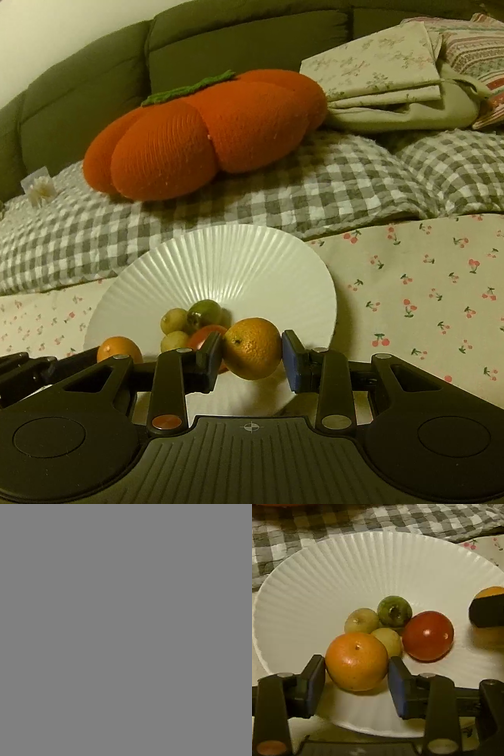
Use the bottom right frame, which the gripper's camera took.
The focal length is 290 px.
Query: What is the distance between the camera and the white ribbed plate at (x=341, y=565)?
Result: 26.5 cm.
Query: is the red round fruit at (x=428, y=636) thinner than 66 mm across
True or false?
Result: True.
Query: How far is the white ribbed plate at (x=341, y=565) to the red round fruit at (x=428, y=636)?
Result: 11.0 cm.
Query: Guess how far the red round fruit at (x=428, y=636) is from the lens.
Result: 19.2 cm.
